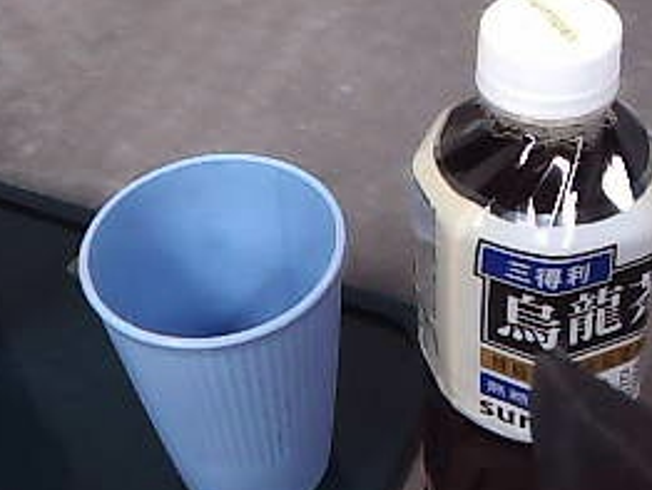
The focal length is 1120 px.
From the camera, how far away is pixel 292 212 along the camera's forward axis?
14.73 inches

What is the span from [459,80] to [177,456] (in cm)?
26.3

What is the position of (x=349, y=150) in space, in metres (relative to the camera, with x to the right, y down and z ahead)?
(0.011, -0.045, 0.533)

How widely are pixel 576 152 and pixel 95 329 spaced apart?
0.258 metres

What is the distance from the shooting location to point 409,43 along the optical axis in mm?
588

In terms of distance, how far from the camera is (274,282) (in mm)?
397

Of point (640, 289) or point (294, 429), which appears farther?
point (294, 429)

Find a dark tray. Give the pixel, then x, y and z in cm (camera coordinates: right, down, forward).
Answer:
[8, 466], at (-11.7, 8.2, 41.7)

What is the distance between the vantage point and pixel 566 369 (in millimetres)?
122

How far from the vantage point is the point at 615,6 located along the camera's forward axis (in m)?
0.598

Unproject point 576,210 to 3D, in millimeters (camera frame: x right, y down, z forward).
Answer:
(55, -8, 259)

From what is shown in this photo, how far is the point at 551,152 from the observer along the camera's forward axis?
0.259 m

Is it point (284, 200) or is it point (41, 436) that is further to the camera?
point (41, 436)

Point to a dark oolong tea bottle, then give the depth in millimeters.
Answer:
[541,279], 266 millimeters

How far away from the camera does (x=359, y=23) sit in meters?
0.604

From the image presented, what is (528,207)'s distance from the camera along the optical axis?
25.9 centimetres

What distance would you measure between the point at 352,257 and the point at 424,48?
0.151 meters

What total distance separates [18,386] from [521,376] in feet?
0.749

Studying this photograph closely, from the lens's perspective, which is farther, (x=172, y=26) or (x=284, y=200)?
(x=172, y=26)
